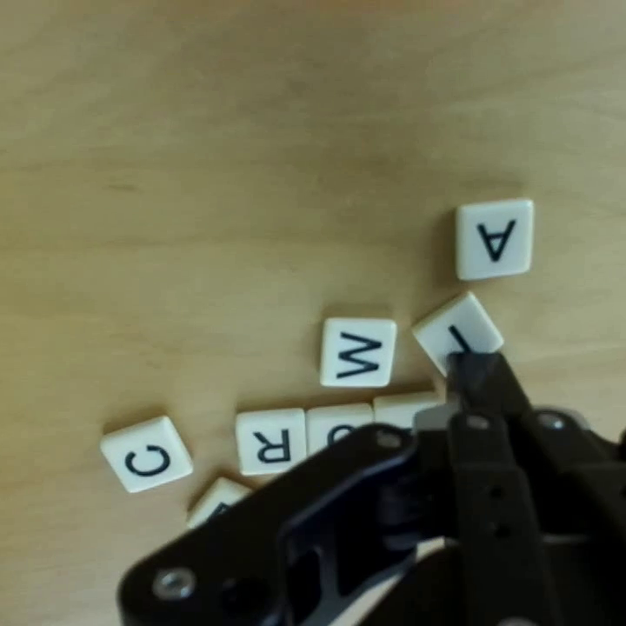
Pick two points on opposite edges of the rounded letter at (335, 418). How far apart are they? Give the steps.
Real size ≈ 1.8 cm
Endpoints: (307, 433), (367, 402)
Size in pixels = √((367 - 307)² + (433 - 402)²) = 68 px
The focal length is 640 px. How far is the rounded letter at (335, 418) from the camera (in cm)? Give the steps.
Depth = focal length × real size / size in pixels = 640 × 1.8 / 68 = 16.9 cm
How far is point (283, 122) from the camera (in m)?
0.14
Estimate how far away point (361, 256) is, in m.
0.16
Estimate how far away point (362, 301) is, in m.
0.16
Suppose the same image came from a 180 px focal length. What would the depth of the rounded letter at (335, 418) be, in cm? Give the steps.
Depth = focal length × real size / size in pixels = 180 × 1.8 / 68 = 4.8 cm
